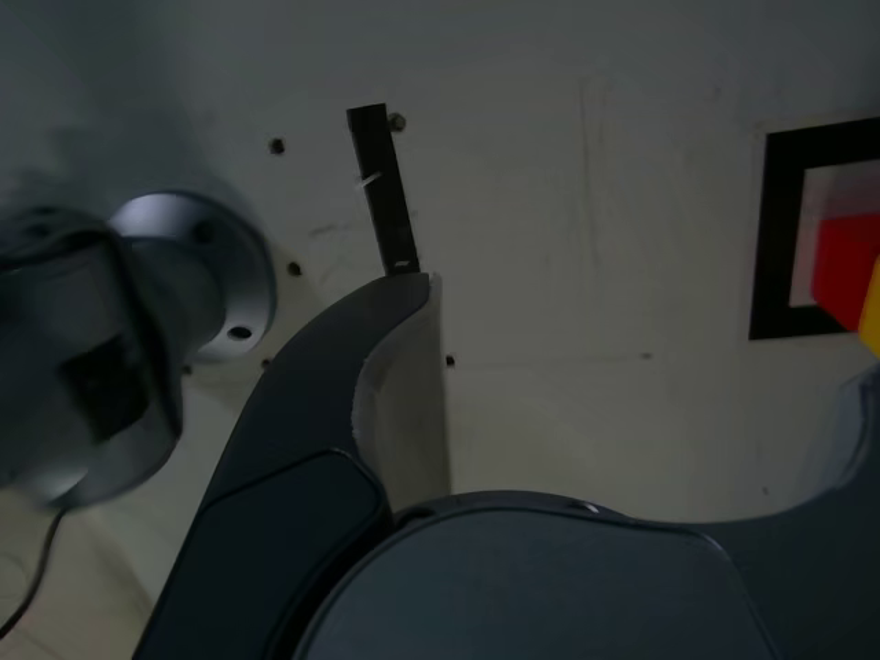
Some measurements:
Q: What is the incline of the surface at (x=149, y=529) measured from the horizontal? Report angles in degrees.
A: 0
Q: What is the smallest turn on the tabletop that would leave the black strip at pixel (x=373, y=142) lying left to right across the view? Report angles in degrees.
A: 79
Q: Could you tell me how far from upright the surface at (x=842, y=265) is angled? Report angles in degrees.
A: 4
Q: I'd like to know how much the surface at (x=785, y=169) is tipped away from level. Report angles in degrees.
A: 0
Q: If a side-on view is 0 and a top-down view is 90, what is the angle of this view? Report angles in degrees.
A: 62
